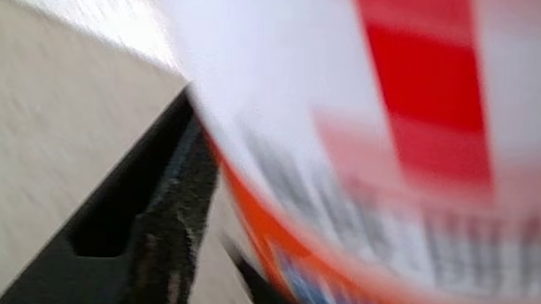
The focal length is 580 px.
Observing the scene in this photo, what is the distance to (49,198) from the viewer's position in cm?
23.7

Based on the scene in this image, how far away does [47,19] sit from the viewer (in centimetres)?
31.4

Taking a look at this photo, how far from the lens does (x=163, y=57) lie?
275 millimetres

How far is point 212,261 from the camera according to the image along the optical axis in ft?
0.69

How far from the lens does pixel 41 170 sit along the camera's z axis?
24.6 centimetres

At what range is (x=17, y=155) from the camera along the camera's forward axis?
0.25 meters

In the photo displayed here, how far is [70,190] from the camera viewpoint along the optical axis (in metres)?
0.24

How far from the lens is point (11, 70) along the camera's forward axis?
0.29 m
